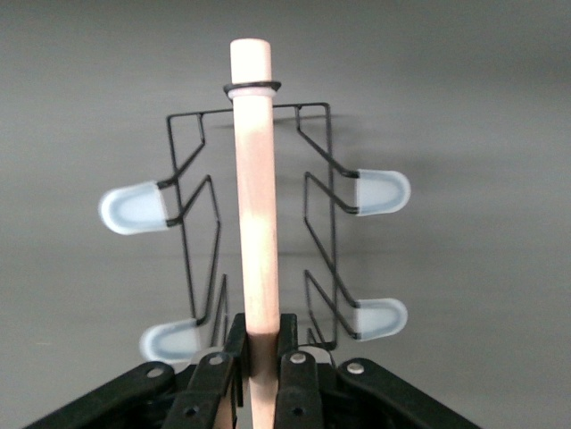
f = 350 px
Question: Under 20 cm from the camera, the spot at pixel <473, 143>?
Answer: no

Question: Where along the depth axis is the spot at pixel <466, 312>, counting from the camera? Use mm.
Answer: approx. 409 mm

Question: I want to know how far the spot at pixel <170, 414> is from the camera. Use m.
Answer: approx. 0.086 m

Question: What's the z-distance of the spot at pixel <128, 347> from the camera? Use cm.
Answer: approx. 43.8 cm

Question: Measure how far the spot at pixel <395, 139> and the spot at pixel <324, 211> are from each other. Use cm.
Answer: approx. 10.5 cm

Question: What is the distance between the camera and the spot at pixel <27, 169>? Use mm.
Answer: approx. 378 mm

